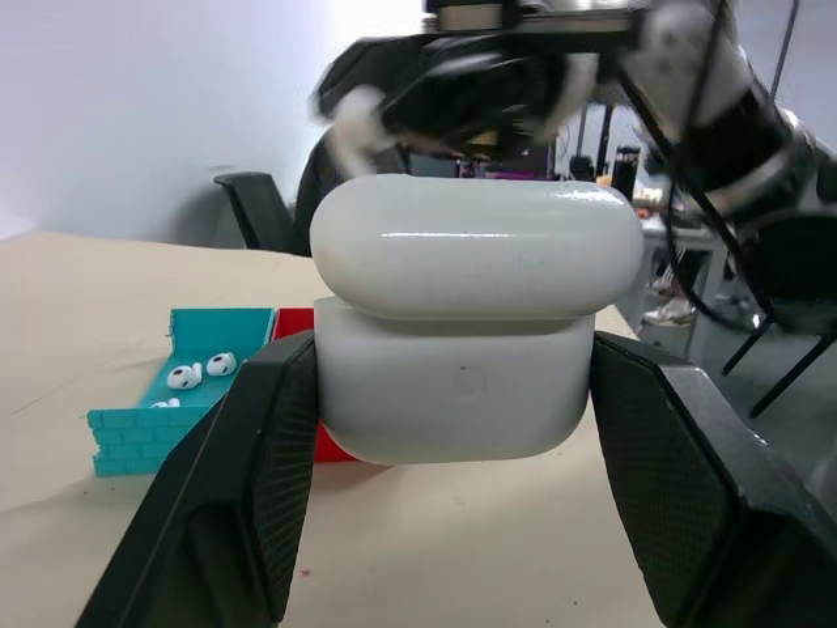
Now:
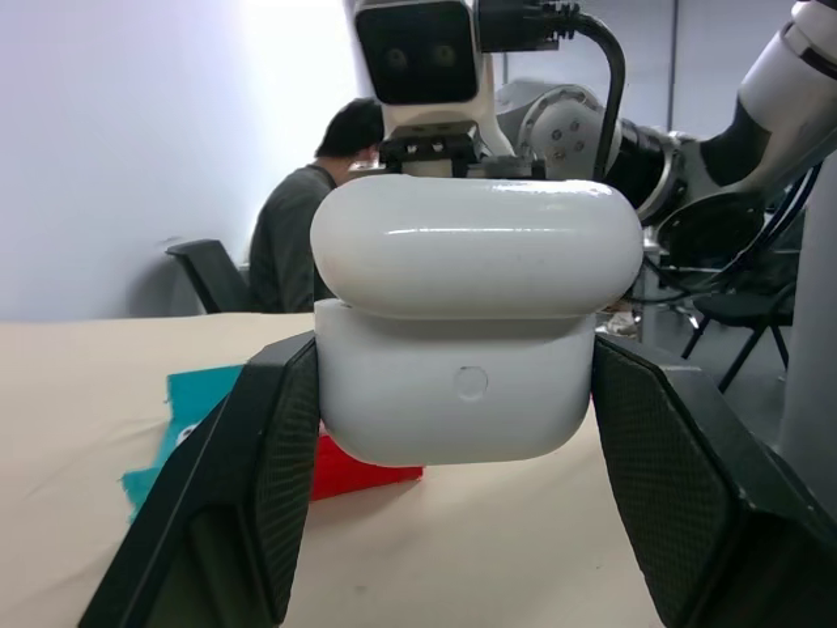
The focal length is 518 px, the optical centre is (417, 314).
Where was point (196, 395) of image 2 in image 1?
[200, 333]
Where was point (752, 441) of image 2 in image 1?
on the gripper
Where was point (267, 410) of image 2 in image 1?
on the gripper
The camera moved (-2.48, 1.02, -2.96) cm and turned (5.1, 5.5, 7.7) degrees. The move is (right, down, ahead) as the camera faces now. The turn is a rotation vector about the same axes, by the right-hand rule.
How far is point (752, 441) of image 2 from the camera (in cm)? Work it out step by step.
In image 1: it moves with the camera, so can't triangulate
Estimated depth ≈ 6.3 cm
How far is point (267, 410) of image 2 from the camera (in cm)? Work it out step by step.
In image 1: it moves with the camera, so can't triangulate
Estimated depth ≈ 7.0 cm
